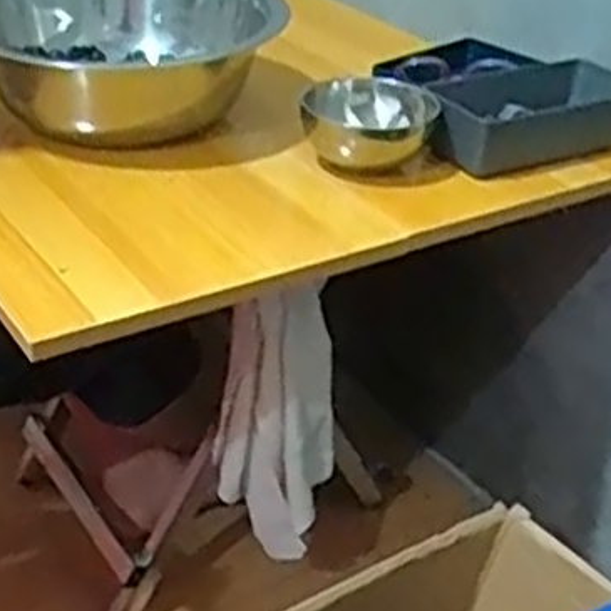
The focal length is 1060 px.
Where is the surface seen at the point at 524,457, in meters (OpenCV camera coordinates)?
(0.256, 0.179, 1.250)

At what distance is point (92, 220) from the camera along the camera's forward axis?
32.04 inches

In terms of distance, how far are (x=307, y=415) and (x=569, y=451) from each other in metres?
0.352

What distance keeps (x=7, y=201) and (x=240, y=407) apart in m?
0.306

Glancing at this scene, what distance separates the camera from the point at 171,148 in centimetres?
92.9

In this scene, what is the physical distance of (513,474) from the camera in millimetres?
1269

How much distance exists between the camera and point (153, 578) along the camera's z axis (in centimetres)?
109.9

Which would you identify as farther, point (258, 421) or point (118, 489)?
point (118, 489)

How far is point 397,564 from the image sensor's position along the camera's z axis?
3.038ft

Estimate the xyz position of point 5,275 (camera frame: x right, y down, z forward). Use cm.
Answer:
(-22.1, -2.2, 77.4)

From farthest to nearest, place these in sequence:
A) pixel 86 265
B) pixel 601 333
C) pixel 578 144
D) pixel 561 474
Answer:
pixel 561 474 → pixel 601 333 → pixel 578 144 → pixel 86 265

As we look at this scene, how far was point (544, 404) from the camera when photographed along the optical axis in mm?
1203

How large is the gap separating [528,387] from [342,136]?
1.523ft

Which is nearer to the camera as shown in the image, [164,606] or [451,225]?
[451,225]

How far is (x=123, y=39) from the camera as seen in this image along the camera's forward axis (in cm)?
100.0

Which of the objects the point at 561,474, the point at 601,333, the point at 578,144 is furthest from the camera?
the point at 561,474

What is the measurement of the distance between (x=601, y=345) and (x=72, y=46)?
23.47 inches

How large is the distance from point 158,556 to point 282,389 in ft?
0.841

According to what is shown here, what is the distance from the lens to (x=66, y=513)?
3.997 ft

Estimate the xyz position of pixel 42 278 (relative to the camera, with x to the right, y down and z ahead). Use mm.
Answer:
(-199, -20, 793)

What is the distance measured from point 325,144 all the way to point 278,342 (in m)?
0.188

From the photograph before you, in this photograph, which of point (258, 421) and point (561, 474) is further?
point (561, 474)

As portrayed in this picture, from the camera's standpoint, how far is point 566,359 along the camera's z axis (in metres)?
1.148
